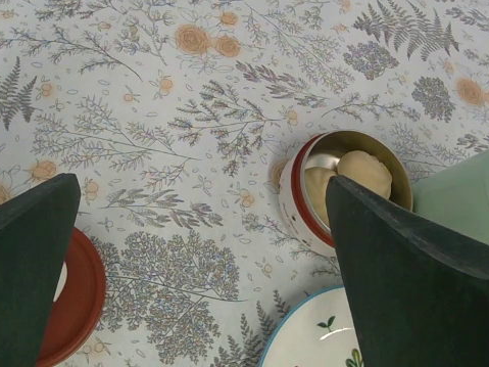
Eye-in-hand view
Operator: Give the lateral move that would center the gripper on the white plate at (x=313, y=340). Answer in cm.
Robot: 9.1cm to the right
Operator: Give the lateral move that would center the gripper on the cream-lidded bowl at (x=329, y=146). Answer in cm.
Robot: 11.6cm to the right
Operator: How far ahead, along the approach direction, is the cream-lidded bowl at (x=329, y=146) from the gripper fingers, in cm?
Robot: 17.3cm
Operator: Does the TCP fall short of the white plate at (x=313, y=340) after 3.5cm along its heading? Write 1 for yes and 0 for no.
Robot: 0
